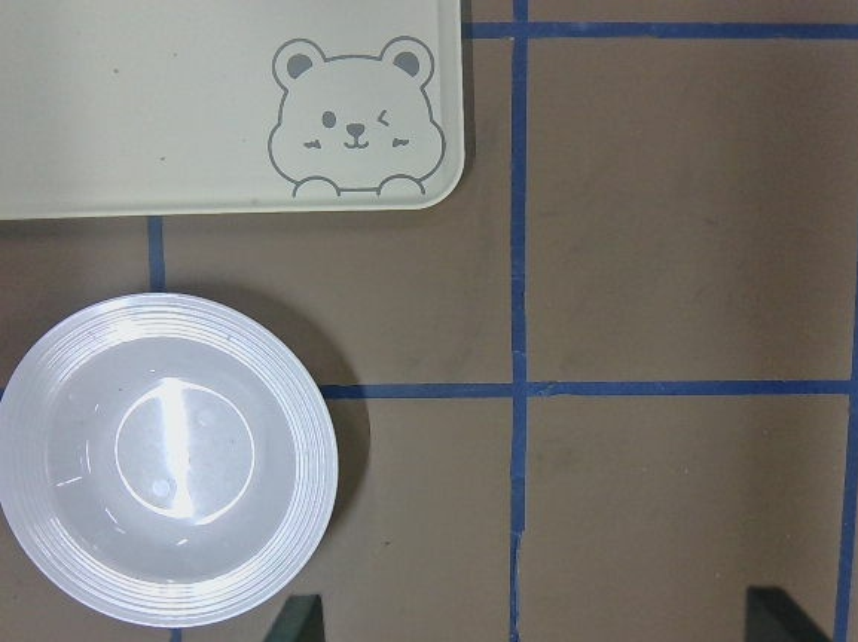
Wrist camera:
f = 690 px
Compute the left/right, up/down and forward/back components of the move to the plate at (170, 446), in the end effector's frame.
22.4 centimeters to the left / 3.8 centimeters down / 31.0 centimeters forward
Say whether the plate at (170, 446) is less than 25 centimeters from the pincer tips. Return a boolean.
false
